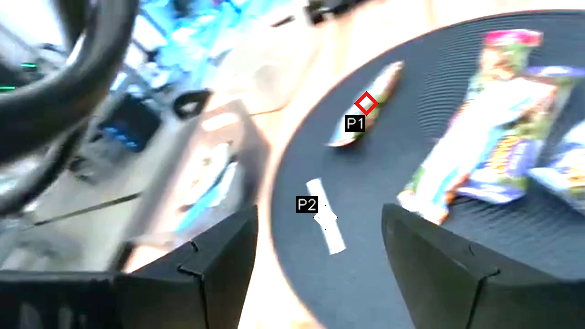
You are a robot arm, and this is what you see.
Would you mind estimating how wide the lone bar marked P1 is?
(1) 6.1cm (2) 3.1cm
2
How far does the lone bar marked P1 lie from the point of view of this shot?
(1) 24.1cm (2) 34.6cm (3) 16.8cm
2
